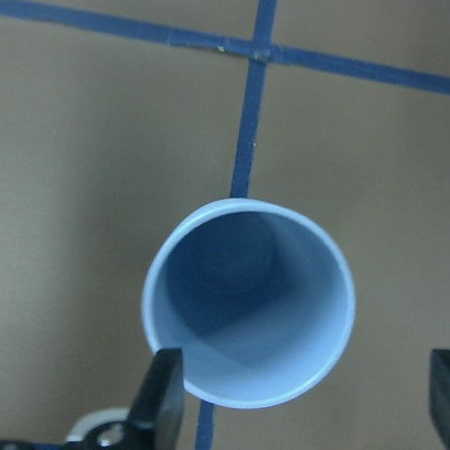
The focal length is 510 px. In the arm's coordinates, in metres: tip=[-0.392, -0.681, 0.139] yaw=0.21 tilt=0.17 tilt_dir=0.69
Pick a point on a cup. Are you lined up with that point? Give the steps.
Cup: at (250, 289)
Spot straight below the gripper: (251, 279)
Gap right in the image: about 0.000 m
Gap up in the image: about -0.006 m
Image right, in the arm's axes = (cos(yaw), sin(yaw)) = (cos(0.21), sin(0.21)) = (0.978, 0.208)
Image up, in the arm's axes = (-sin(yaw), cos(yaw)) = (-0.208, 0.978)
Move = gap right * image right + gap up * image up = 0.000 * (0.978, 0.208) + (-0.006) * (-0.208, 0.978) = (0.001, -0.006) m
New position = tip + move = (-0.392, -0.681) + (0.001, -0.006) = (-0.391, -0.687) m
Length of the move = sqrt(0.001^2 + (-0.006)^2) = 0.006 m
Lined up (within 0.02 m)? 0.006 < 0.02, so yes
